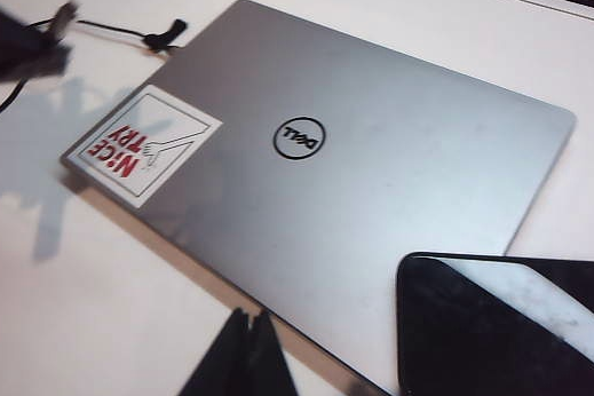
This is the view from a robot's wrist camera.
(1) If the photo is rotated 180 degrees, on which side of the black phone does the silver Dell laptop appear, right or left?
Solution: Right
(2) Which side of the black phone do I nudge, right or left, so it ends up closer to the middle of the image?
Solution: Right
